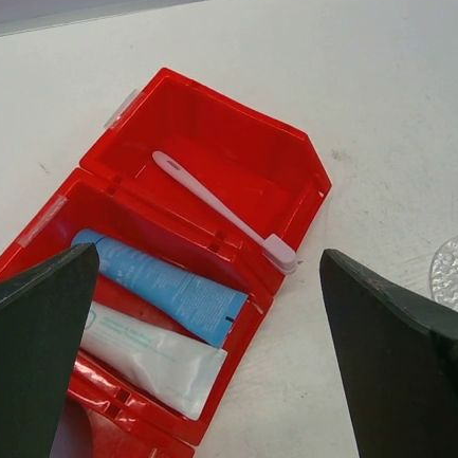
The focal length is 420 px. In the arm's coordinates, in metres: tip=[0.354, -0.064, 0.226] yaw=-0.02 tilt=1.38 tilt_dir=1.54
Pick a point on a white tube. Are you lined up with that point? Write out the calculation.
White tube: at (167, 363)
Spot straight below the gripper: (200, 341)
Gap right in the picture ≈ -0.023 m
Gap up in the picture ≈ -0.015 m
Picture right, in the arm's axes = (cos(yaw), sin(yaw)) = (cos(-0.02), sin(-0.02)) = (1.000, -0.020)
Picture up, in the arm's axes = (-sin(yaw), cos(yaw)) = (0.020, 1.000)
Move = gap right × picture right + gap up × picture up = -0.023 × (1.000, -0.020) + (-0.015) × (0.020, 1.000) = (-0.023, -0.015) m
Goal = tip + move = (0.354, -0.064) + (-0.023, -0.015) = (0.331, -0.079) m
Length of the move = √((-0.023)² + (-0.015)²) = 0.027 m
Lined up (within 0.02 m)? 0.027 ≥ 0.02, so no
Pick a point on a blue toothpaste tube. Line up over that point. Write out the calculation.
Blue toothpaste tube: at (203, 305)
Spot straight below the gripper: (200, 341)
Gap right in the picture ≈ 0.000 m
Gap up in the picture ≈ 0.026 m
Picture right, in the arm's axes = (cos(yaw), sin(yaw)) = (cos(-0.02), sin(-0.02)) = (1.000, -0.020)
Picture up, in the arm's axes = (-sin(yaw), cos(yaw)) = (0.020, 1.000)
Move = gap right × picture right + gap up × picture up = 0.000 × (1.000, -0.020) + 0.026 × (0.020, 1.000) = (0.001, 0.026) m
Goal = tip + move = (0.354, -0.064) + (0.001, 0.026) = (0.355, -0.038) m
Length of the move = √(0.001² + 0.026²) = 0.026 m
Lined up to begin with (within 0.02 m)? 0.026 ≥ 0.02, so no
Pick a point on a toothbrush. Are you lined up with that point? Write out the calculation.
Toothbrush: at (282, 256)
Spot straight below the gripper: (200, 341)
Gap right in the picture ≈ 0.056 m
Gap up in the picture ≈ 0.055 m
Picture right, in the arm's axes = (cos(yaw), sin(yaw)) = (cos(-0.02), sin(-0.02)) = (1.000, -0.020)
Picture up, in the arm's axes = (-sin(yaw), cos(yaw)) = (0.020, 1.000)
Move = gap right × picture right + gap up × picture up = 0.056 × (1.000, -0.020) + 0.055 × (0.020, 1.000) = (0.057, 0.054) m
Goal = tip + move = (0.354, -0.064) + (0.057, 0.054) = (0.411, -0.010) m
Length of the move = √(0.057² + 0.054²) = 0.079 m
Lined up (within 0.02 m)? 0.079 ≥ 0.02, so no
